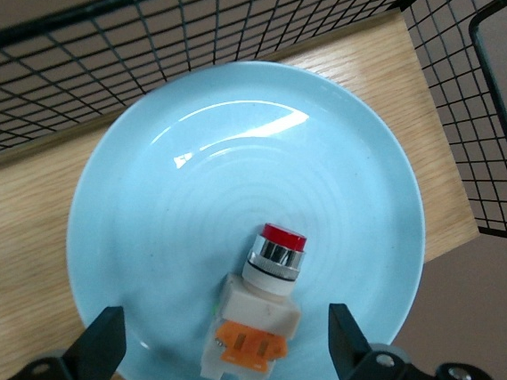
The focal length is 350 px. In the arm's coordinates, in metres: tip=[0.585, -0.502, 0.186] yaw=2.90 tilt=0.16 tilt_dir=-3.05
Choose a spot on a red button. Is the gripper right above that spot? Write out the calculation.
Red button: pixel (261, 308)
Going straight down, the gripper lands at: (228, 313)
Error right in the picture ≈ 0.014 m
Error up in the picture ≈ 0.005 m
Picture right, in the arm's axes = (cos(yaw), sin(yaw)) = (cos(2.90), sin(2.90)) = (-0.971, 0.239)
Picture up, in the arm's axes = (-sin(yaw), cos(yaw)) = (-0.239, -0.971)
Move = error right × picture right + error up × picture up = 0.014 × (-0.971, 0.239) + 0.005 × (-0.239, -0.971) = (-0.015, -0.002) m
Goal = tip + move = (0.585, -0.502) + (-0.015, -0.002) = (0.570, -0.504) m
Distance to move = √((-0.015)² + (-0.002)²) = 0.015 m
Lined up (within 0.02 m)? 0.015 < 0.02, so yes
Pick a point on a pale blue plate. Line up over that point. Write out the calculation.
Pale blue plate: pixel (230, 161)
Going straight down, the gripper lands at: (228, 313)
Error right in the picture ≈ 0.004 m
Error up in the picture ≈ 0.073 m
Picture right, in the arm's axes = (cos(yaw), sin(yaw)) = (cos(2.90), sin(2.90)) = (-0.971, 0.239)
Picture up, in the arm's axes = (-sin(yaw), cos(yaw)) = (-0.239, -0.971)
Move = error right × picture right + error up × picture up = 0.004 × (-0.971, 0.239) + 0.073 × (-0.239, -0.971) = (-0.021, -0.070) m
Goal = tip + move = (0.585, -0.502) + (-0.021, -0.070) = (0.564, -0.572) m
Distance to move = √((-0.021)² + (-0.070)²) = 0.073 m
Lined up to begin with (within 0.02 m)? 0.073 ≥ 0.02, so no
